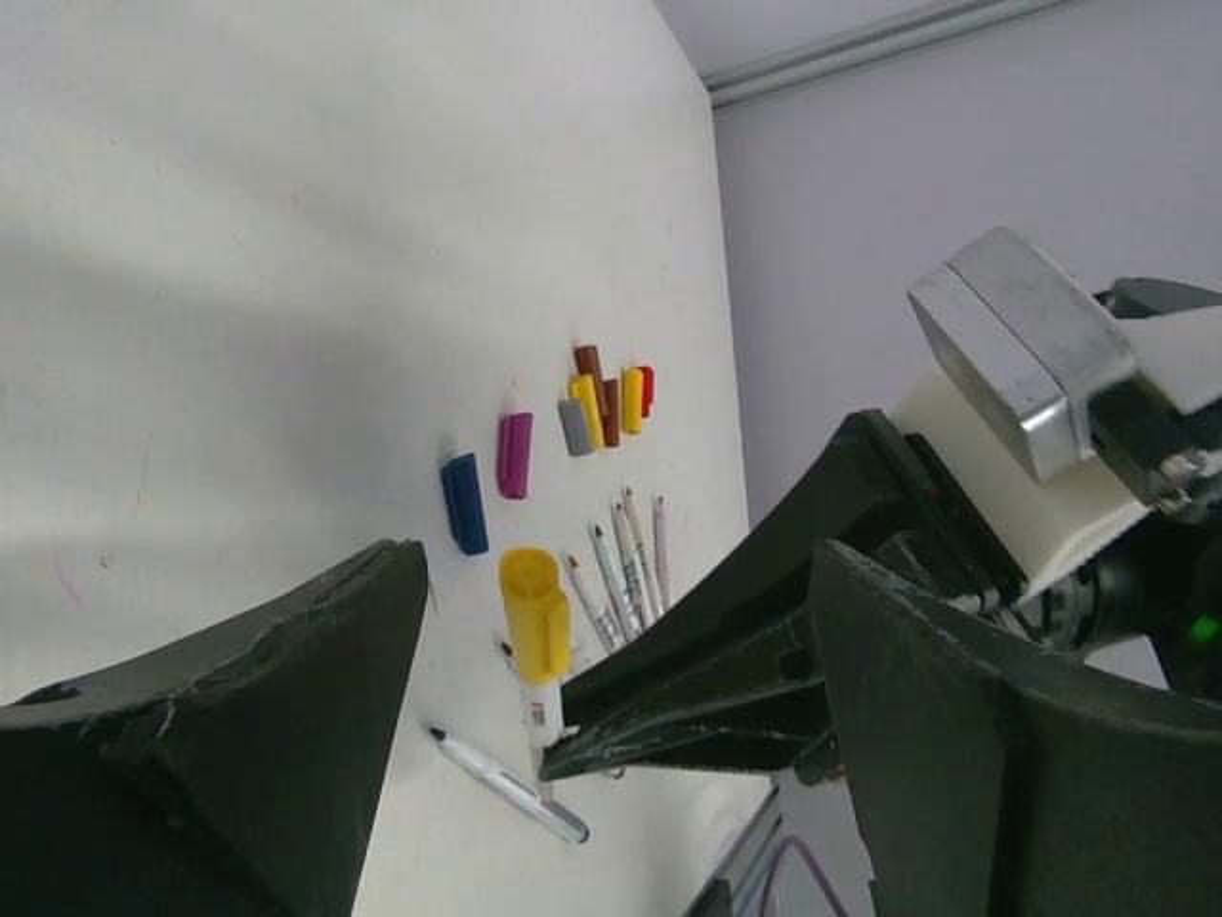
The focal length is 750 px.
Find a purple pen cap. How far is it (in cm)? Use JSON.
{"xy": [516, 425], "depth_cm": 35.0}
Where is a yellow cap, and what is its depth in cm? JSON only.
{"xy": [537, 602], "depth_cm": 14.5}
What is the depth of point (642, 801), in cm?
44.6
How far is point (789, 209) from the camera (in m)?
0.776
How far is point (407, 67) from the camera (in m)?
0.313
